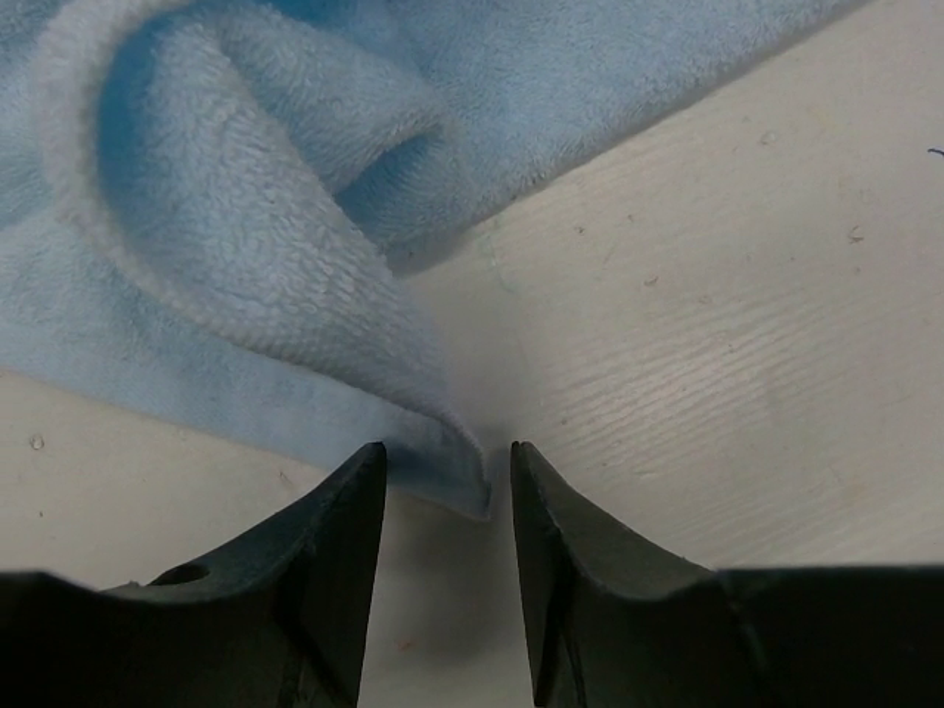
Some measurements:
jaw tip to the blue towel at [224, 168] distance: 9.3 centimetres
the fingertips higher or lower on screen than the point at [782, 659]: higher
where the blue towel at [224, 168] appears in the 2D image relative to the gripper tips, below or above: above
